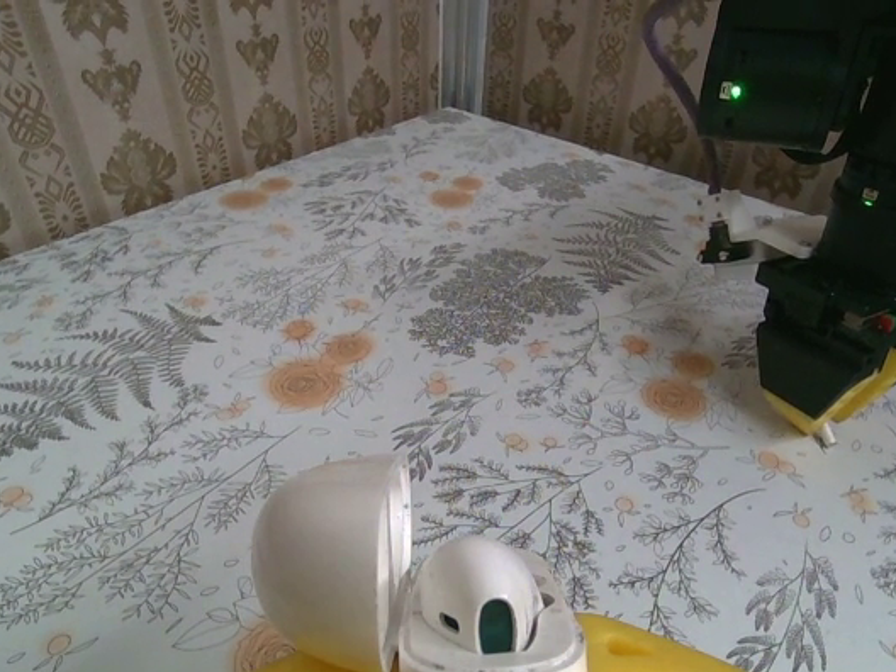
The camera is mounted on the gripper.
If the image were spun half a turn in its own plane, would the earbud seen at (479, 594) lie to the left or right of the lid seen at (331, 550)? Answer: left
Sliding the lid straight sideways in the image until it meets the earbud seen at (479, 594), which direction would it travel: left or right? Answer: right
